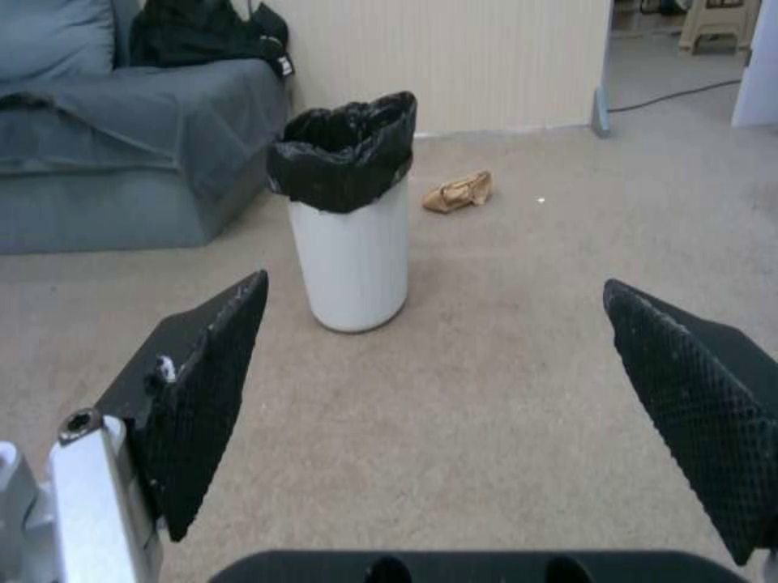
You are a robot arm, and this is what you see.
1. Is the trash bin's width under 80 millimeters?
no
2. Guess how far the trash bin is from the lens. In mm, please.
570
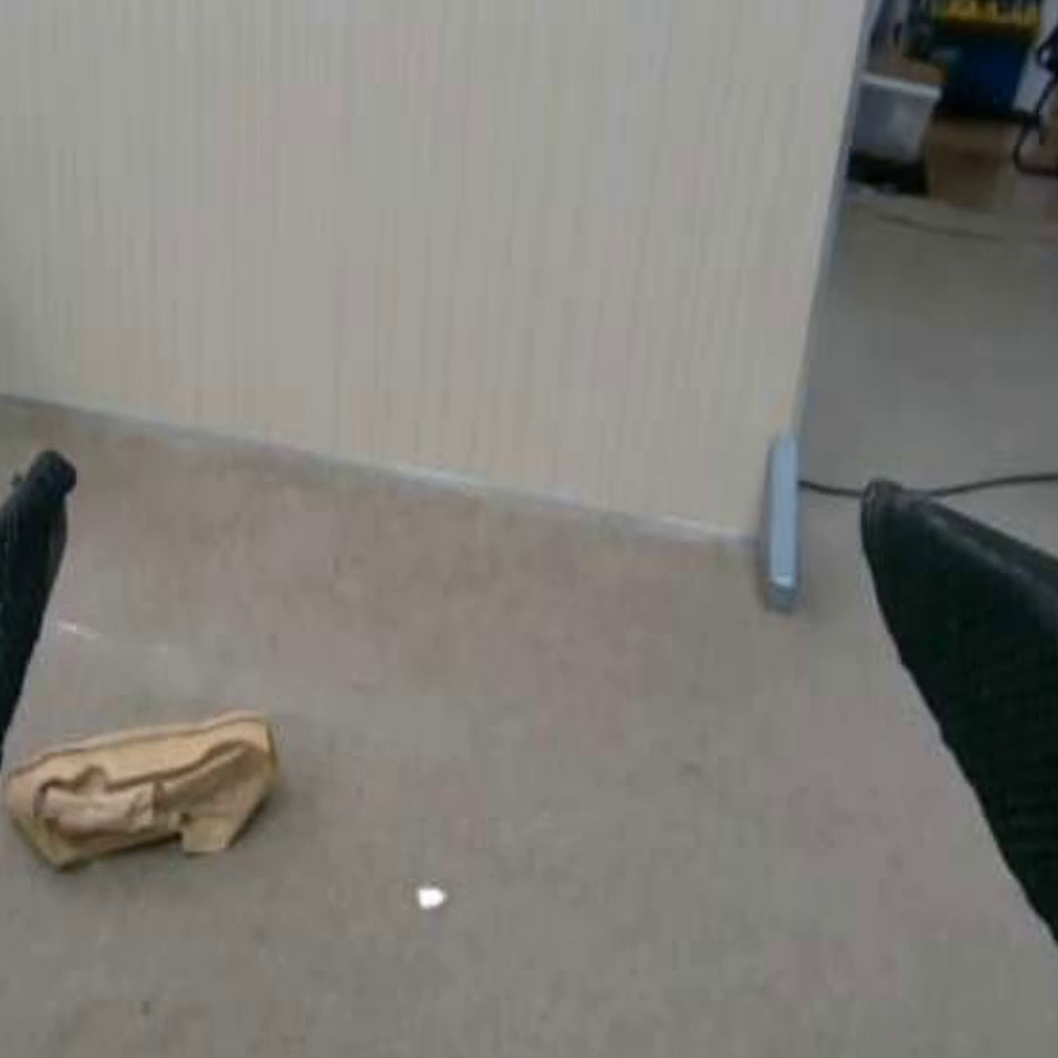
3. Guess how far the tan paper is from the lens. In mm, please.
669
